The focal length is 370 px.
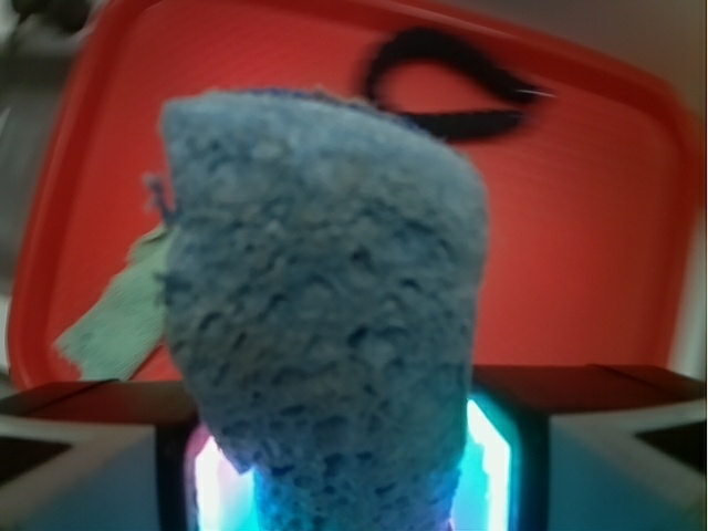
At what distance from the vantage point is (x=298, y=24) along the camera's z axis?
233 millimetres

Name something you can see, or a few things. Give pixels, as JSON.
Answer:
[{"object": "blue sponge", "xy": [326, 321]}]

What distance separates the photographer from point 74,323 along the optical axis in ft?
0.747

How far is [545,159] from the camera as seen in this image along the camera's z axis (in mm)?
231

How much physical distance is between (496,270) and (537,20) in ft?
0.549

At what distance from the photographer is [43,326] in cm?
22.7

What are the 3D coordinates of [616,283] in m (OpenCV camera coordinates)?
(0.185, 0.009, 0.230)

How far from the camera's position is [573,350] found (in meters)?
0.228

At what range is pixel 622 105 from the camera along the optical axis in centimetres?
23.2

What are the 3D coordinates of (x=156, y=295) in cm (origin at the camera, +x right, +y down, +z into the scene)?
(-11.2, 1.6, 22.4)

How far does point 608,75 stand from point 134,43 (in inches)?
12.69

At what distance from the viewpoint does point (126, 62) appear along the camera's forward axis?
0.234 m

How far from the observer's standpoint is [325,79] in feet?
0.764

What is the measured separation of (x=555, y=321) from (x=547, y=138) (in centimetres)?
11.9

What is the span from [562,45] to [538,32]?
0.061ft
